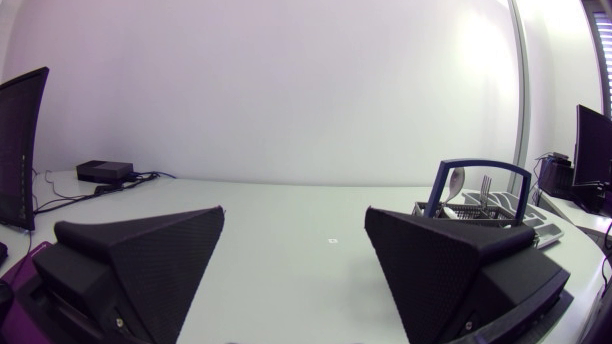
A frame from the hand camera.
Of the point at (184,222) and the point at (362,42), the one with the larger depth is the point at (362,42).
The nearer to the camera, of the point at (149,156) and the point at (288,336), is the point at (288,336).
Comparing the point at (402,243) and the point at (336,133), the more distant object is the point at (336,133).
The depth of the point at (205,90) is 27 in.
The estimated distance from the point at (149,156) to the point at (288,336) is 32 in.
